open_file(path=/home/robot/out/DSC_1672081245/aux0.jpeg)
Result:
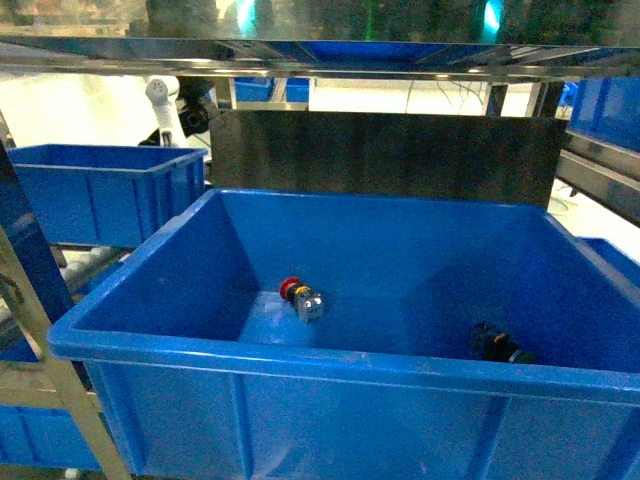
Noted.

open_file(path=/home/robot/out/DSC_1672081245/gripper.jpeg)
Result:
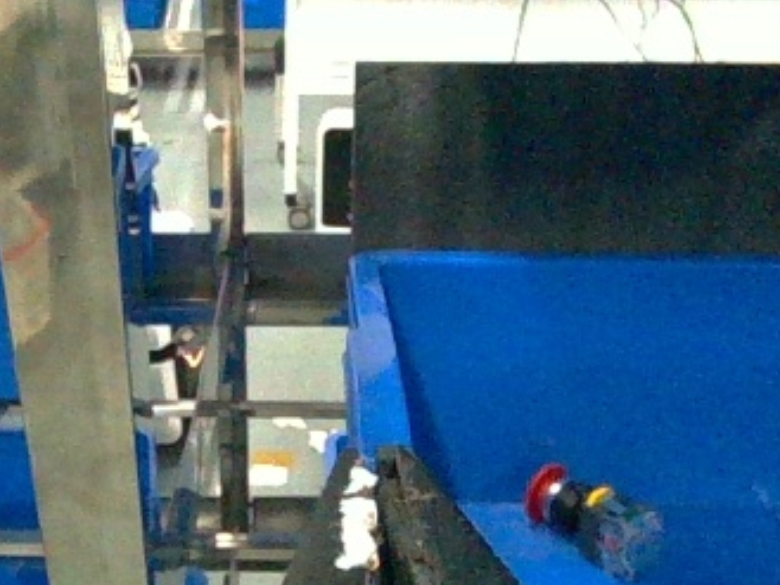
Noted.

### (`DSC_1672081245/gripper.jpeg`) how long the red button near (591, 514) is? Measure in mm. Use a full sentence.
Along its longest axis, the red button near (591, 514) measures 75 mm.

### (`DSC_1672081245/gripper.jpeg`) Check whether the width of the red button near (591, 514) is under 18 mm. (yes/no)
No.

